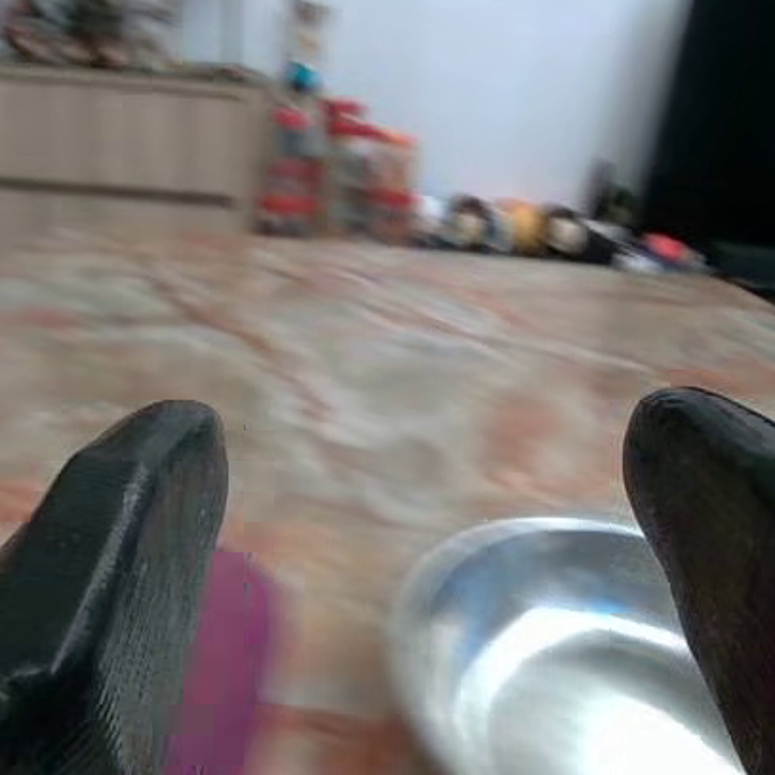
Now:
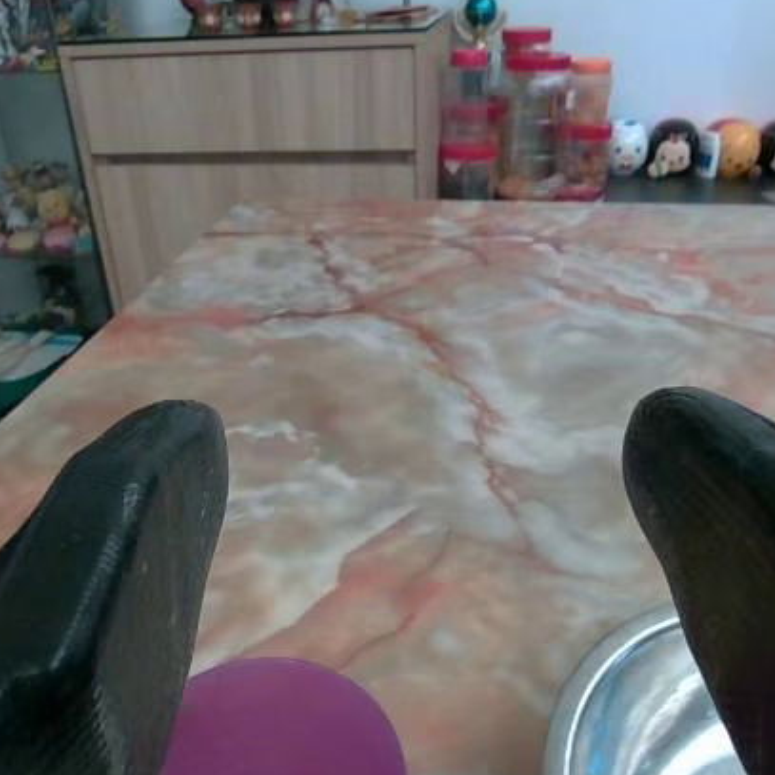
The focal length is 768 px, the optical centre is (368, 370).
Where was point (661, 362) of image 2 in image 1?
[468, 371]
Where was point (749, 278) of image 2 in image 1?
[534, 313]
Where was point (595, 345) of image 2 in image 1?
[408, 356]
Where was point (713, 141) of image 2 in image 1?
[500, 218]
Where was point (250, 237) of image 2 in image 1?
[74, 253]
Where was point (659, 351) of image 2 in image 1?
[463, 362]
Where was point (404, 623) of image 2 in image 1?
hidden
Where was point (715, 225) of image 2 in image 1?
[506, 273]
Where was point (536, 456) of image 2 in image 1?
[360, 437]
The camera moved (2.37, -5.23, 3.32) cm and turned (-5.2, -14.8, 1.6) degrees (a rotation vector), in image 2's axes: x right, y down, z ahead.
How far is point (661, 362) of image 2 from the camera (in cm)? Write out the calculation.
In image 1: (468, 371)
Lens distortion: small
With the camera's turn undone = (468, 371) rotated by (5.2, 14.8, -1.6) degrees = (682, 292)
Shift in y = 292 - 362 = -70 px
Pixels from centre = 292 - 370 = -78 px
Depth = (focal length * move down - pixels from centre * move ahead) / shift = (768 * (-5.23) - (-78) * 3.32) / (-70) = (-4016.64 - (-258.96)) / (-70) = -3757.68 / (-70) = 53.7 cm
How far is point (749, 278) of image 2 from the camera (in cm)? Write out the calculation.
In image 1: (534, 313)
Lens distortion: small
With the camera's turn undone = (534, 313) rotated by (5.2, 14.8, -1.6) degrees = (760, 225)
Shift in y = 225 - 278 = -53 px
Pixels from centre = 225 - 370 = -145 px
Depth = (focal length * move down - pixels from centre * move ahead) / shift = (768 * (-5.23) - (-145) * 3.32) / (-53) = (-4016.64 - (-481.4)) / (-53) = -3535.24 / (-53) = 66.7 cm
